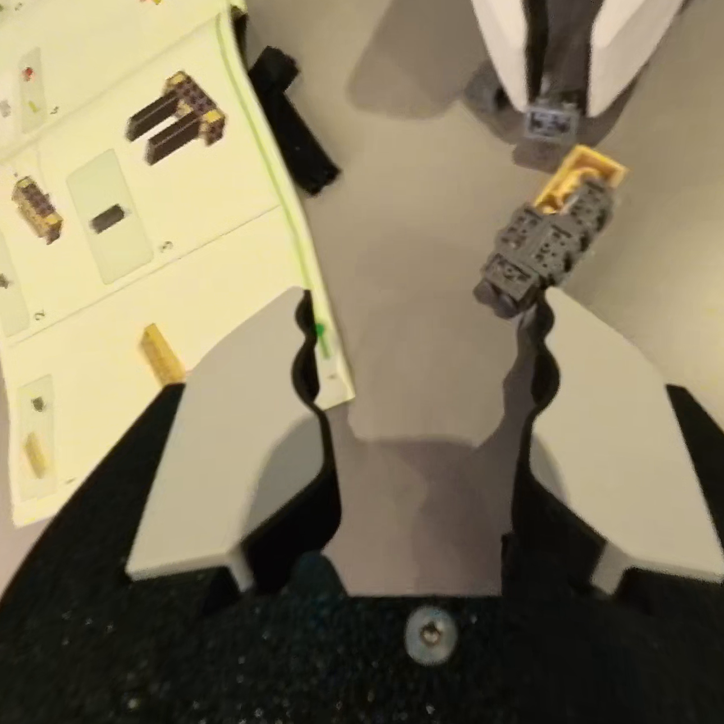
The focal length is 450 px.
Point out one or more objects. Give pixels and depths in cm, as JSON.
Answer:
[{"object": "open instruction booklet", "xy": [137, 143], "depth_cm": 20.9}, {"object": "yellow brick", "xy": [568, 180], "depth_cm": 12.8}]

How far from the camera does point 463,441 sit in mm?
147

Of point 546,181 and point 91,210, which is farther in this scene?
point 91,210

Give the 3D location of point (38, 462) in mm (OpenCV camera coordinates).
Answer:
(-144, 43, 236)

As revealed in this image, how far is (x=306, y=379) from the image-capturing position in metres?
0.103

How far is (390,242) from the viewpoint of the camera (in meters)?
0.165

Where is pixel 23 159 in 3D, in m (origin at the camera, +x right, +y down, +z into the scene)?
(-0.163, -0.102, 0.240)

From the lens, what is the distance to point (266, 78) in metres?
0.191

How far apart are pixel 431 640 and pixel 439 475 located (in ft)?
0.317

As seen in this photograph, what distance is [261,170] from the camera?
188mm

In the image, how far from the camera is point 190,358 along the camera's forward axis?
20.2 cm

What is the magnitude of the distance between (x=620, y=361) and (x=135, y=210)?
21.0 cm

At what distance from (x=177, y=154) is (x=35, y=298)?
0.104 meters

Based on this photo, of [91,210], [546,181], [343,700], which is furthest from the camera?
[91,210]

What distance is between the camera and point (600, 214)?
123 mm

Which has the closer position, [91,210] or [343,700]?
[343,700]

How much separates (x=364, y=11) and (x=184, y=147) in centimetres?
9.6

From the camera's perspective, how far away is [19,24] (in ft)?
0.945
